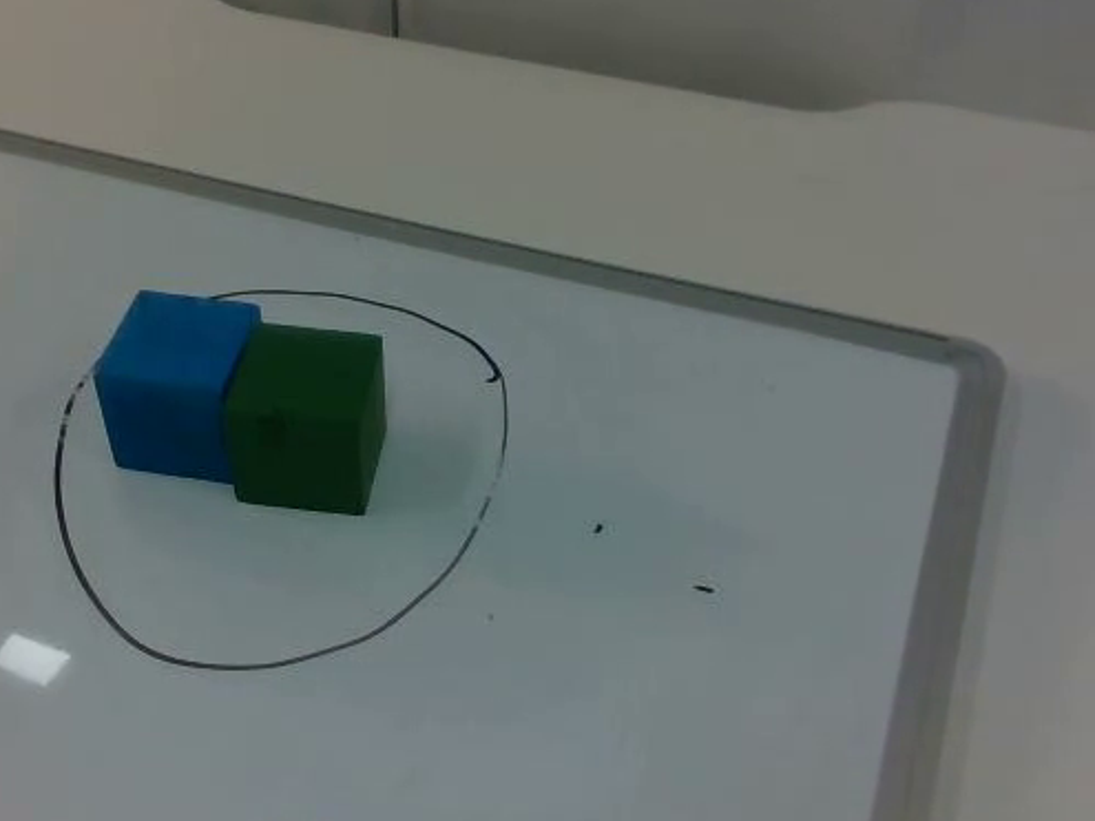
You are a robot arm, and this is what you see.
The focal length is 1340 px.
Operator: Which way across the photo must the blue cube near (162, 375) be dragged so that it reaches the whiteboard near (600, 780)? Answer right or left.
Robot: right
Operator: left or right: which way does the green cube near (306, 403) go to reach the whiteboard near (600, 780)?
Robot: right
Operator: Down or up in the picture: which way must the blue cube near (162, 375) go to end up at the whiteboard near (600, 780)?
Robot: down
